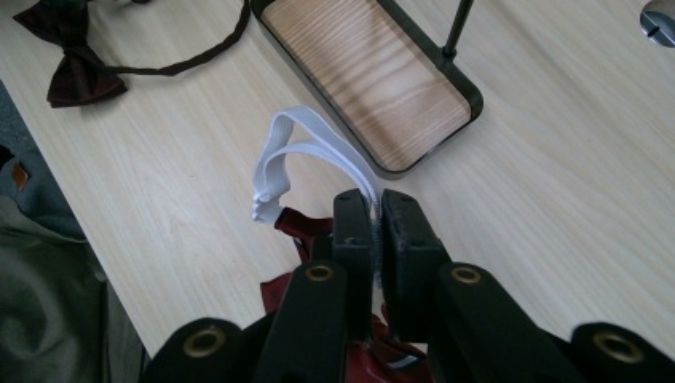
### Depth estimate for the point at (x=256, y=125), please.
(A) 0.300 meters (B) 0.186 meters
(A) 0.300 meters

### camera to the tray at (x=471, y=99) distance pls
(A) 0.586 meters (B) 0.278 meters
(B) 0.278 meters

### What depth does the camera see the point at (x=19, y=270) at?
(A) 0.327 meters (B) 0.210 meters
(A) 0.327 meters

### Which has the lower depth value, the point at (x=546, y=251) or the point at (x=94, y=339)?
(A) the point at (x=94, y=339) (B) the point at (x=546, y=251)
(B) the point at (x=546, y=251)

